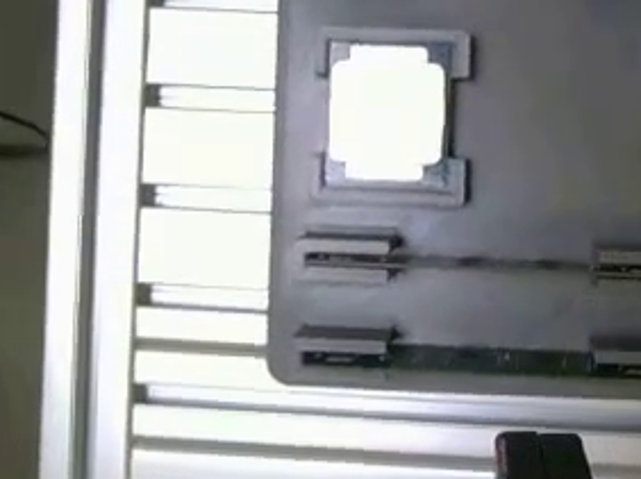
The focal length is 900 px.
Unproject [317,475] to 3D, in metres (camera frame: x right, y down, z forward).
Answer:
(0.000, 0.094, 0.368)

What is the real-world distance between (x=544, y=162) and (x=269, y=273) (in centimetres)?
11.5

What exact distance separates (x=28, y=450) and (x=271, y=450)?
1074 mm

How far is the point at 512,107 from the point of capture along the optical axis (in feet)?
1.090

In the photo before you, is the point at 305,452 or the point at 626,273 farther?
the point at 305,452

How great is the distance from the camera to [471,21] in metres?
0.333

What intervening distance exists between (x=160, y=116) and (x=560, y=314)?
6.92 inches

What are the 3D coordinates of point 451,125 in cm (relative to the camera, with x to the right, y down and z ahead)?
(5.0, -4.3, 33.7)

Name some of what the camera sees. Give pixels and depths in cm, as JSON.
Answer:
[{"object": "ram", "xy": [476, 362], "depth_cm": 33.2}, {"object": "grey holder", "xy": [539, 160], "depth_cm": 33.1}, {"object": "square silver processor", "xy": [387, 114], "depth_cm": 32.9}]

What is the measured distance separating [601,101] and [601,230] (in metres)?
0.049

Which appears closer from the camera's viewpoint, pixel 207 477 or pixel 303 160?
pixel 303 160

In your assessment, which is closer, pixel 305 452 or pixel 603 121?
pixel 603 121

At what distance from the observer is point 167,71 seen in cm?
36.7

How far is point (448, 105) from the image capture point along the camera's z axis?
0.329 meters

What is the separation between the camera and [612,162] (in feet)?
1.069

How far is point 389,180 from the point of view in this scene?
33.3 centimetres

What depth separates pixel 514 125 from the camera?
0.333 metres

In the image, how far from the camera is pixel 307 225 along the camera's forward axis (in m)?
0.351
